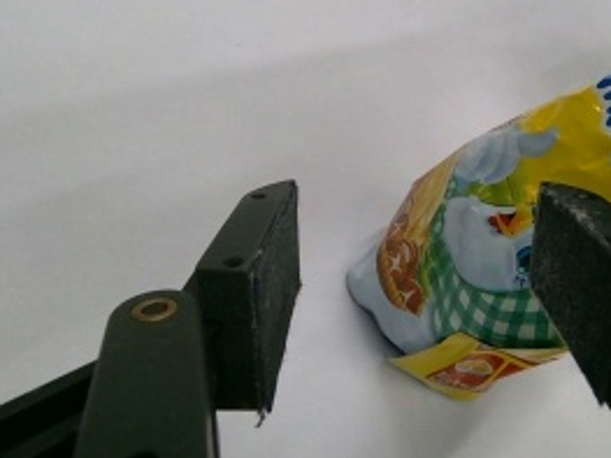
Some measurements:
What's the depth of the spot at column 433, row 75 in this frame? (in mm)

288 mm.

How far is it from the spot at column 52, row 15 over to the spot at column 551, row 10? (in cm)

35.4 cm.

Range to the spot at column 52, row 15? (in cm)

21.5 cm.

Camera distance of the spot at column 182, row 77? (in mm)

224 mm.

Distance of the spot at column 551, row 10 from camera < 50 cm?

Yes.

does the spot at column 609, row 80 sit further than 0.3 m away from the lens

No.

